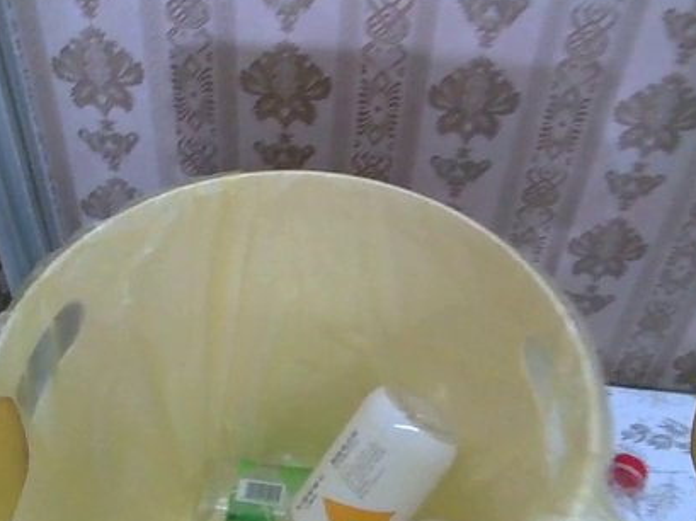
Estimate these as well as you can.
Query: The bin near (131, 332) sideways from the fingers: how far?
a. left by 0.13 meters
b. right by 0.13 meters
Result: a.
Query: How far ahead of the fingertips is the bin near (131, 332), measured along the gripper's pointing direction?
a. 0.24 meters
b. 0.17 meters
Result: a.
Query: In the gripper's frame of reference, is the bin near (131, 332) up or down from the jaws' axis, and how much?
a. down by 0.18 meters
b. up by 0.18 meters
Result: a.
